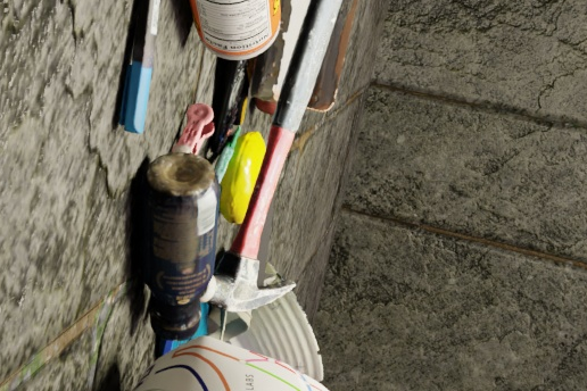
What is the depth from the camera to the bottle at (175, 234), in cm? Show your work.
Edges: (180, 152), (180, 340)
Physical size across the view ≈ 13.9 cm
Size in the image = 340 − 152 = 188 px
Focal length ≈ 1040 px
Depth = focal length × physical size ÷ size in the image = 1040 × 13.9 ÷ 188 = 76.9 cm
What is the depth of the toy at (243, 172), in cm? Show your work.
Edges: (255, 131), (226, 219)
Physical size across the view ≈ 9.1 cm
Size in the image = √((255 − 226)² + (219 − 131)²) = 93 px
Depth = focal length × physical size ÷ size in the image = 1040 × 9.1 ÷ 93 = 101.8 cm
